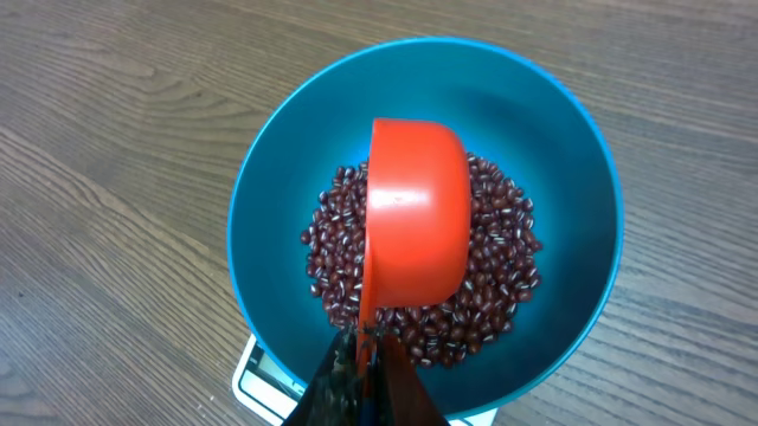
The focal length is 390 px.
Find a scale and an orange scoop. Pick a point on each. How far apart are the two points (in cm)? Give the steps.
Scale: at (267, 391), depth ≈ 24.1 cm
Orange scoop: at (419, 188), depth ≈ 10.2 cm
Gap across the image ≈ 14.4 cm
Depth gap = 24.1 - 10.2 = 13.9 cm
Straight-line distance = sqrt(gap across the image^2 + depth gap^2) = sqrt(14.4^2 + 13.9^2) = 20.0 cm
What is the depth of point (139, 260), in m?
0.314
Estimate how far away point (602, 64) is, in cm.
26.6
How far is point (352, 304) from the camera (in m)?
0.198
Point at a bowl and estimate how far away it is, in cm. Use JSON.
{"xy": [454, 82], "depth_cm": 19.7}
